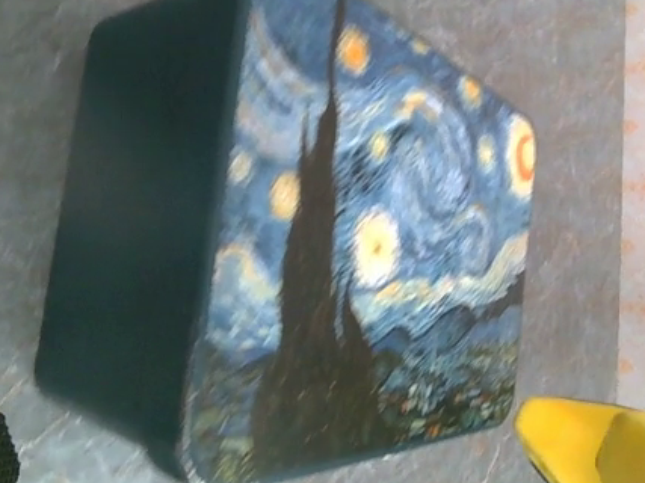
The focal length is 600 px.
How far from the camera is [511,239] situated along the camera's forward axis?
24.4 centimetres

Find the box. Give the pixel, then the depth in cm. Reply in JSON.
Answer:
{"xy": [336, 231], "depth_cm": 15.6}

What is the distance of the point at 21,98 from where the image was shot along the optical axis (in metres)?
0.164

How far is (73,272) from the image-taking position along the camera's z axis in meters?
0.162

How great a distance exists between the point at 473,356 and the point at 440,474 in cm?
17.3

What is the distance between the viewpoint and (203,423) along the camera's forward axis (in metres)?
0.125

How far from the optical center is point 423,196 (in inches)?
7.47

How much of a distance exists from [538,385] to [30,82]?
1.431 ft

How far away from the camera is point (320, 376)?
0.154 m

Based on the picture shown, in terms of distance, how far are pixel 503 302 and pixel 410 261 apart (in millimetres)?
74

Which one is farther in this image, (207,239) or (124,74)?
(124,74)

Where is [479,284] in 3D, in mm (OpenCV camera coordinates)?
(58, 16, 224)

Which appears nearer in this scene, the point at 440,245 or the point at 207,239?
the point at 207,239

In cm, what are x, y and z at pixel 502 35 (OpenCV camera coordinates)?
(12.4, -14.3, 41.0)

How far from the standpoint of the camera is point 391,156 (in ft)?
0.574

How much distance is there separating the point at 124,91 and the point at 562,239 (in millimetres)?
443

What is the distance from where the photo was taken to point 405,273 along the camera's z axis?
0.183 metres

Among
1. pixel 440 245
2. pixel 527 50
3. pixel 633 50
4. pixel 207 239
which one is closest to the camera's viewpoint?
pixel 207 239
